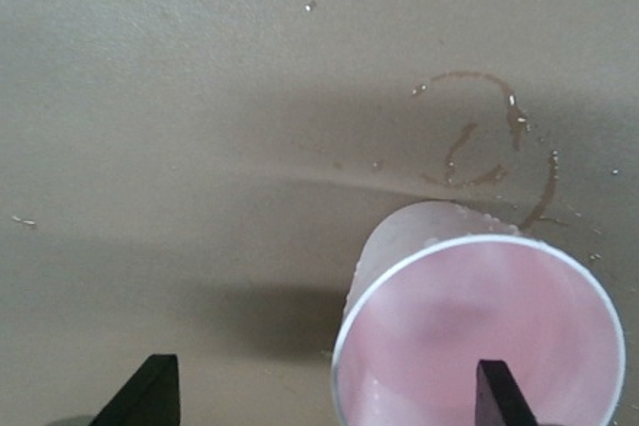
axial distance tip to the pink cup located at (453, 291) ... 0.062m
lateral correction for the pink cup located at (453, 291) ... right
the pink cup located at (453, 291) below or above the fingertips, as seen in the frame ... above
